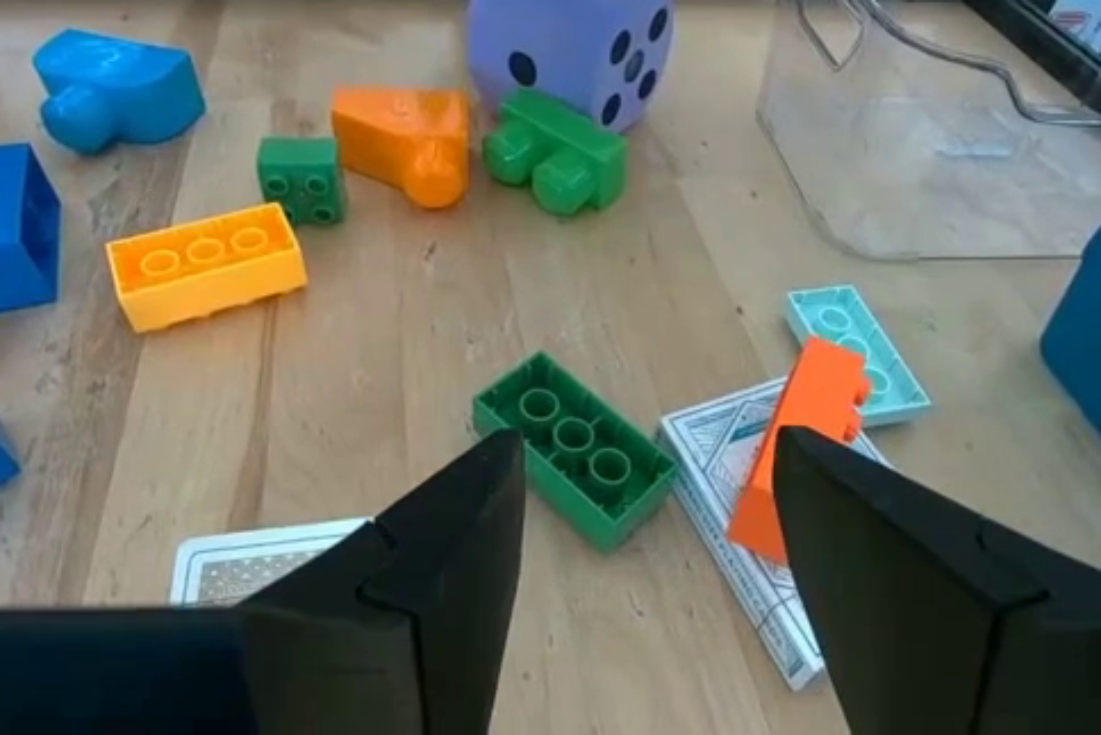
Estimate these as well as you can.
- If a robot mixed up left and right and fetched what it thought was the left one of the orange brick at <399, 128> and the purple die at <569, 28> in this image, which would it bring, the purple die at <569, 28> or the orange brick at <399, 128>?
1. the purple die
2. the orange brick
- 1. the purple die
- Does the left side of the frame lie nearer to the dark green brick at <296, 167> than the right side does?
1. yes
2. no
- 1. yes
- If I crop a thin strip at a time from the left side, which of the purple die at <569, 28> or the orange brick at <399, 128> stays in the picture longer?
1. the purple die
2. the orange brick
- 1. the purple die
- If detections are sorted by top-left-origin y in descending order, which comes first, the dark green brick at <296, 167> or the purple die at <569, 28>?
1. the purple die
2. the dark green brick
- 2. the dark green brick
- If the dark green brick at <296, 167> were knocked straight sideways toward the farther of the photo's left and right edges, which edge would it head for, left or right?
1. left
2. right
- 2. right
